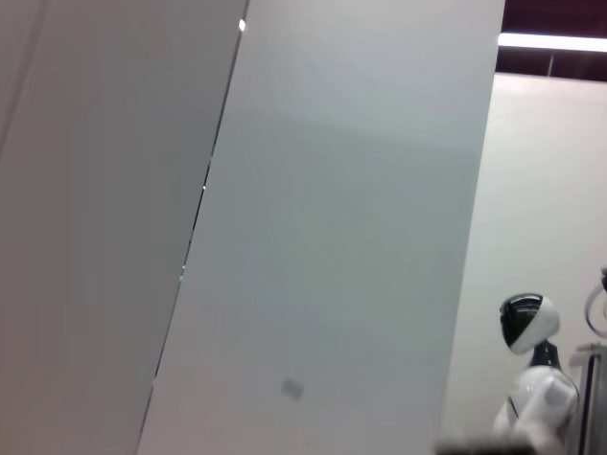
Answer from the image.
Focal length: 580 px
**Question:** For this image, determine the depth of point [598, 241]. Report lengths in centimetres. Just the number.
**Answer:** 249.8

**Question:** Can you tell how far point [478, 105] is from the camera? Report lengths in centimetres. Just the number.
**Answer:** 86.8

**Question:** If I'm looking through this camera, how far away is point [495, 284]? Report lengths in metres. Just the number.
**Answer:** 2.487

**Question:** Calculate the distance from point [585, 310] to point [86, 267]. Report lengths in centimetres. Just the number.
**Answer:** 229.2

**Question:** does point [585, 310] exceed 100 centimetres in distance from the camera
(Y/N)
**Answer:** Y

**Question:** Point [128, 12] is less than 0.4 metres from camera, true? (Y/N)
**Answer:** N

